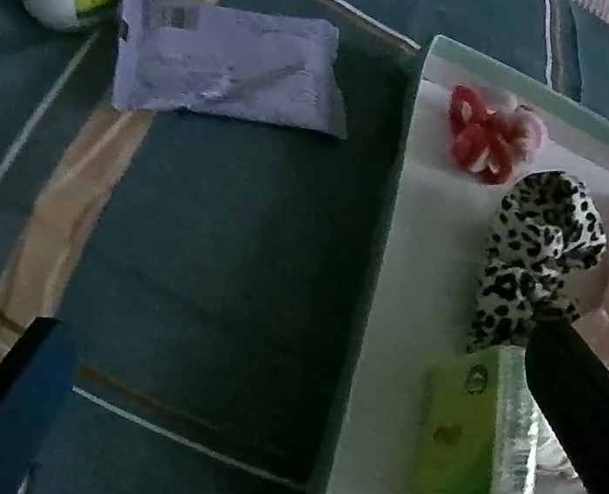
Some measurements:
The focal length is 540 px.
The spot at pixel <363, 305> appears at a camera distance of 8 in.
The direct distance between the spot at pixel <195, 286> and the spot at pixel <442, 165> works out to 5 in.
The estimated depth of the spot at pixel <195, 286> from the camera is 8 in.
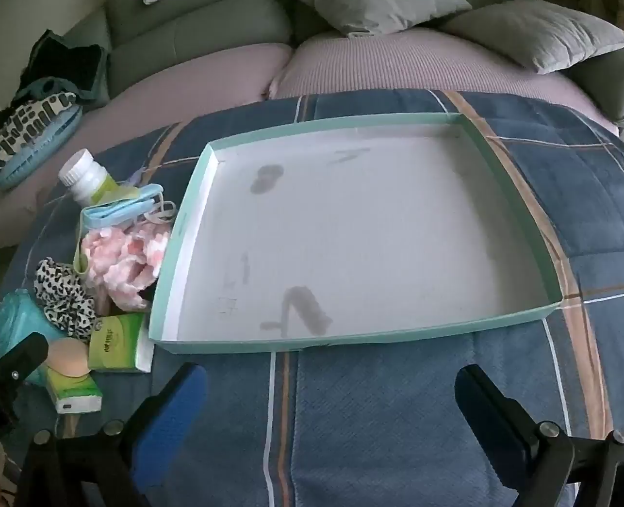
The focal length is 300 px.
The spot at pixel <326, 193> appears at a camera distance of 11 in.
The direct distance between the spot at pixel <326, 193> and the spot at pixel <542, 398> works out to 10 in.
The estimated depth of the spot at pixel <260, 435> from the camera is 6 in.
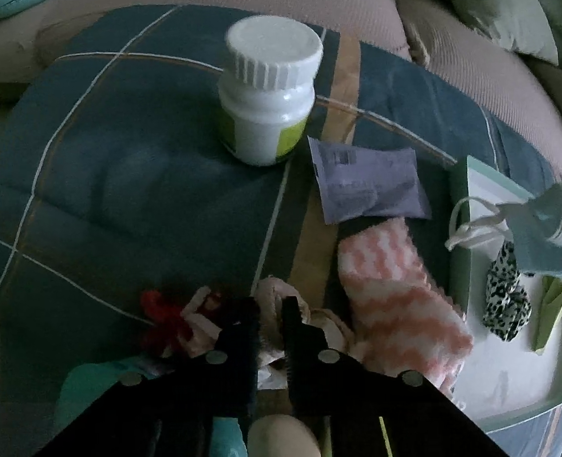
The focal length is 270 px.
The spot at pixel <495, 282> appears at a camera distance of 7 in.
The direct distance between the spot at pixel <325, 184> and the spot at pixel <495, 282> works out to 6 in.
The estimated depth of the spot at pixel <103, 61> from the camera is 8 in.
